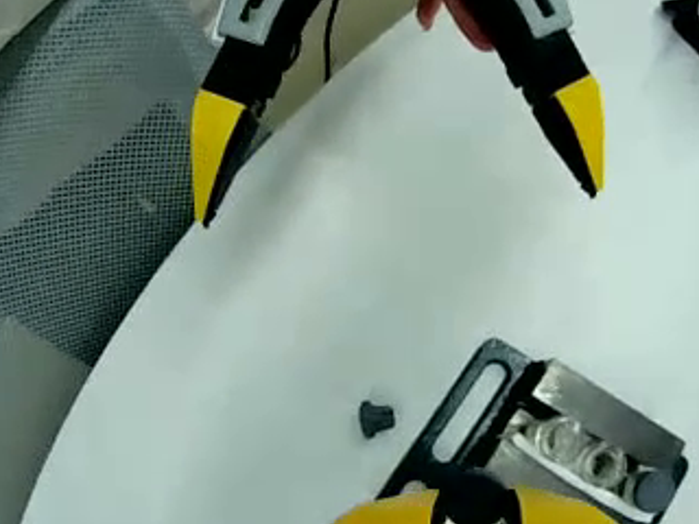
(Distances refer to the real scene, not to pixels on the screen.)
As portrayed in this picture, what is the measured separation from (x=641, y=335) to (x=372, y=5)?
1481 mm

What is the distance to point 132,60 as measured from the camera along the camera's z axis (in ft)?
0.779

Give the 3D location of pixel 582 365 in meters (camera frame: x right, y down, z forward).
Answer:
(0.121, 0.056, 0.217)

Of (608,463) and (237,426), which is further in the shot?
(237,426)

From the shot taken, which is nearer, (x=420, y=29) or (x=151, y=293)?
(x=151, y=293)

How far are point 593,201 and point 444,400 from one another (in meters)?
0.149

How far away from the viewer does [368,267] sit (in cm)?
25.4

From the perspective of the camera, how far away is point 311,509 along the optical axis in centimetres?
21.4

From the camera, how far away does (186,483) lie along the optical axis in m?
0.227

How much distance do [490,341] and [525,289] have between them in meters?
0.037

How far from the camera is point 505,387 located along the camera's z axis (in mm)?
215

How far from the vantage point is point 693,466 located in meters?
0.185

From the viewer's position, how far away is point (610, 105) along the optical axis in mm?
272

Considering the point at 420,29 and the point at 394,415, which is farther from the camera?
the point at 420,29

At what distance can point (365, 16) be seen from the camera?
1.366m

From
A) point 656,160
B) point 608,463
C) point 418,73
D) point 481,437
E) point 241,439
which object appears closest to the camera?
point 608,463

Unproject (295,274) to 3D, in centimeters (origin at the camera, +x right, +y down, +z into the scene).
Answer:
(-3.0, 0.7, 26.0)

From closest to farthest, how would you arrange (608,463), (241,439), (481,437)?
(608,463), (481,437), (241,439)

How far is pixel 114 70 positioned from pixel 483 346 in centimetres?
26.3

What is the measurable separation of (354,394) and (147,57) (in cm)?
22.7

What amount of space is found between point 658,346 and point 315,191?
0.220m

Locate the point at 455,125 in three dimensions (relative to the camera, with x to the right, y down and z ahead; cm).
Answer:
(6.5, -8.7, 28.1)

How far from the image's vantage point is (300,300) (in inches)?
9.98
